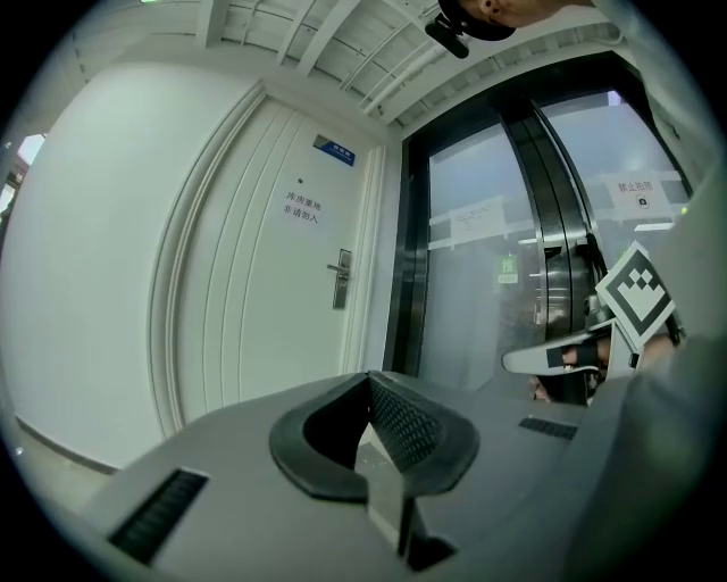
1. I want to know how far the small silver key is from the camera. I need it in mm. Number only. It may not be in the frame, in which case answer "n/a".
n/a
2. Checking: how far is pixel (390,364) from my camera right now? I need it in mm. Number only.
1025
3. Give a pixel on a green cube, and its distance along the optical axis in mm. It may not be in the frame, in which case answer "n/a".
n/a
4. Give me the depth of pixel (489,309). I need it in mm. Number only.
734
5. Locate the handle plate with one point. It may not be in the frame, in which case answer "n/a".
(339,279)
